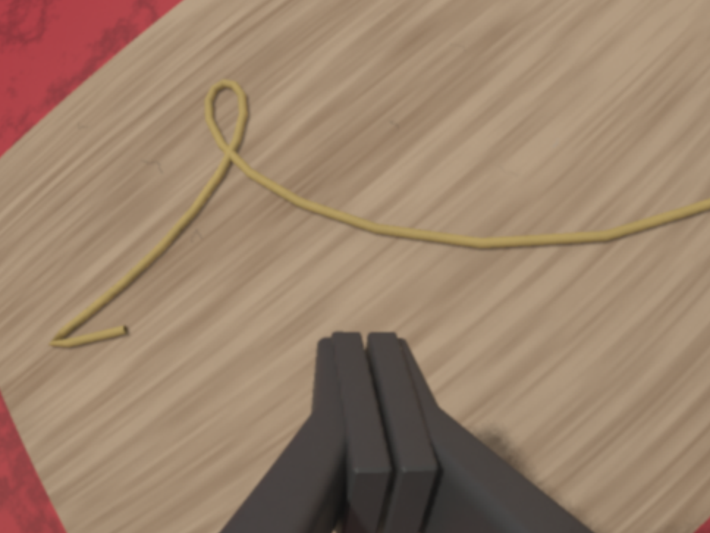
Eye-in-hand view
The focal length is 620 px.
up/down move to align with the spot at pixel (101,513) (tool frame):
9.5 cm down
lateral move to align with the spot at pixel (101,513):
7.3 cm to the left
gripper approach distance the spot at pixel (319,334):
6.8 cm
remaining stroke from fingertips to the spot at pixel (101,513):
4.4 cm
